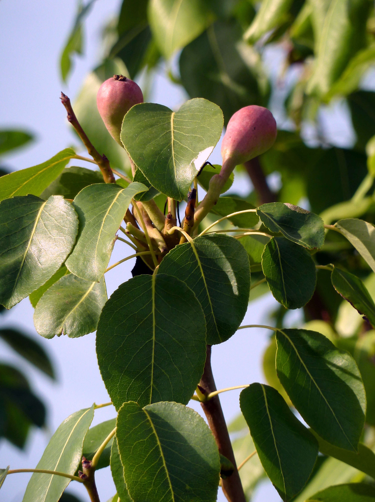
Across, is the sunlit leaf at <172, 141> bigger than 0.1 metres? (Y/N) N
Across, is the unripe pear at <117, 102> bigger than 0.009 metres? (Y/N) Y
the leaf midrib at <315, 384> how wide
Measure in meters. 0.001
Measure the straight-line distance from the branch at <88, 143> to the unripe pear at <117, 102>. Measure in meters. 0.025
